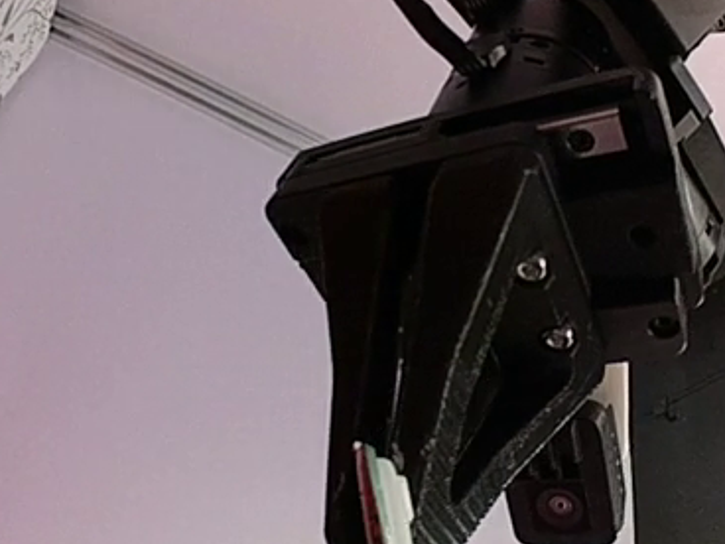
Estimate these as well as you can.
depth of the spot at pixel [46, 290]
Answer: Estimated at 0.616 metres.
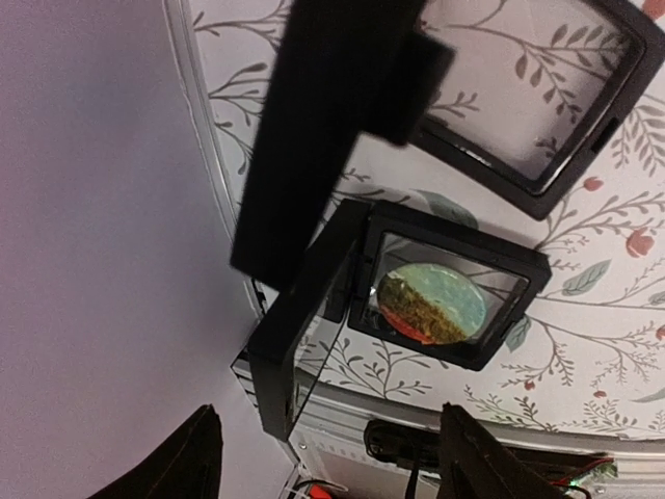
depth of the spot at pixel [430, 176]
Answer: Estimated at 0.115 metres.
